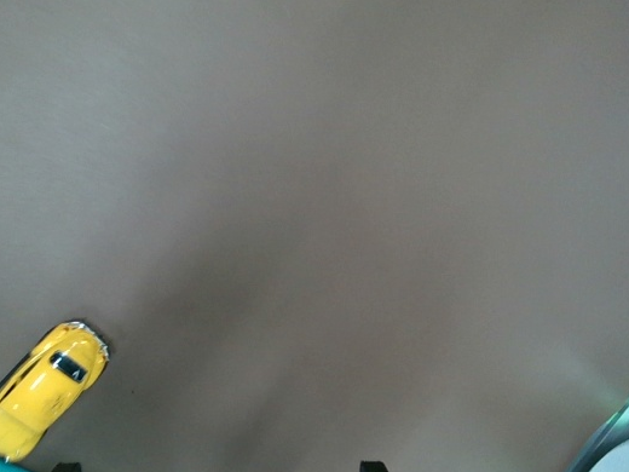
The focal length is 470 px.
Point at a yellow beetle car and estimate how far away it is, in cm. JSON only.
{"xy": [12, 418], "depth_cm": 31.5}
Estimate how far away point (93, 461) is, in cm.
36.2
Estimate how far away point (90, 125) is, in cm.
31.0
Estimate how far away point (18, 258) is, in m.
0.316
